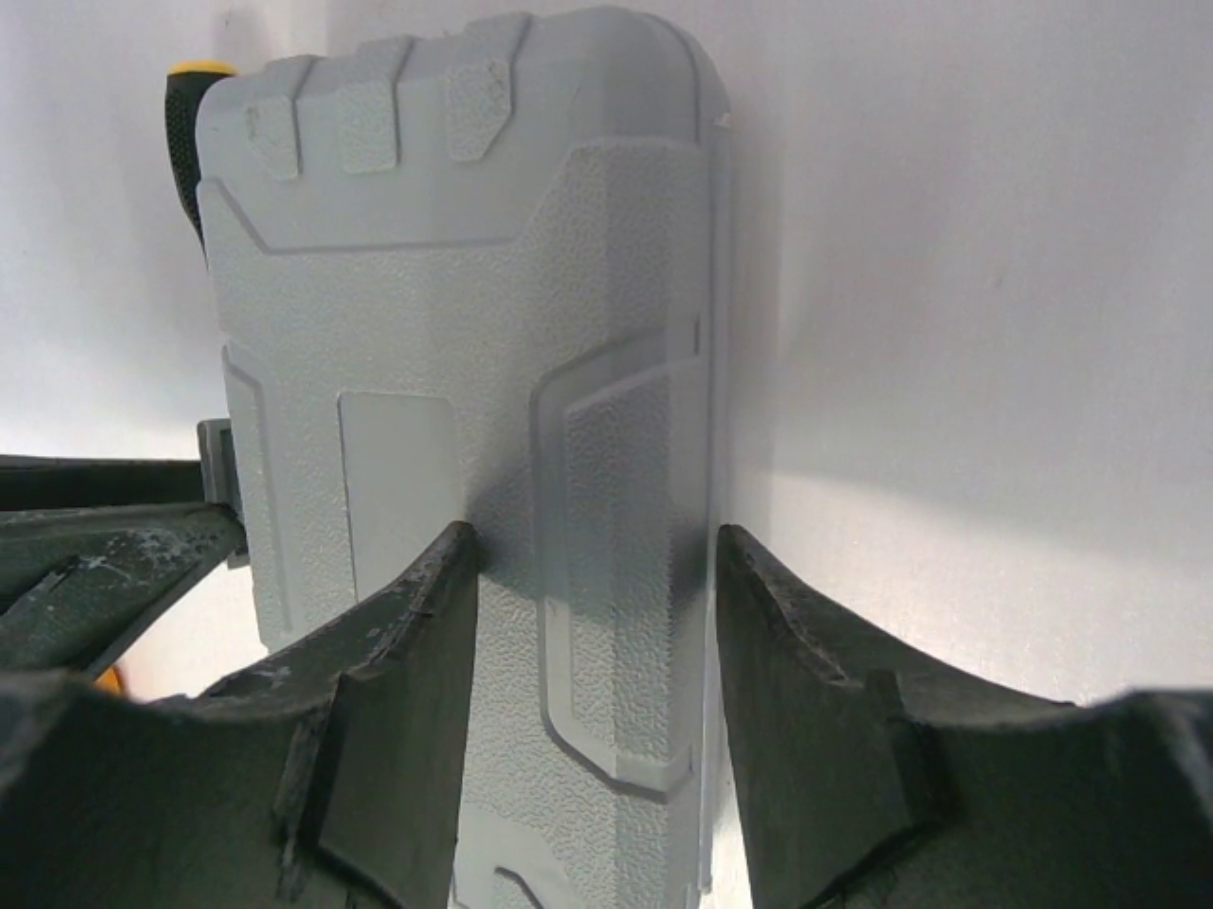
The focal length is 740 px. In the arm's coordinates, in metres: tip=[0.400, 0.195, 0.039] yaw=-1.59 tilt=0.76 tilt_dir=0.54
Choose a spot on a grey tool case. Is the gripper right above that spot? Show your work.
Grey tool case: pixel (465, 228)
Where the gripper would land: (603, 538)
Offset right in the image ≈ -0.021 m
Offset up in the image ≈ 0.060 m
Image right, in the arm's axes = (cos(yaw), sin(yaw)) = (cos(-1.59), sin(-1.59)) = (-0.019, -1.000)
Image up, in the arm's axes = (-sin(yaw), cos(yaw)) = (1.000, -0.019)
Move = offset right * image right + offset up * image up = -0.021 * (-0.019, -1.000) + 0.060 * (1.000, -0.019) = (0.060, 0.020) m
Goal = tip + move = (0.400, 0.195) + (0.060, 0.020) = (0.460, 0.215) m
Length of the move = sqrt(0.060^2 + 0.020^2) = 0.063 m
Lined up (within 0.02 m)? 0.063 >= 0.02, so no
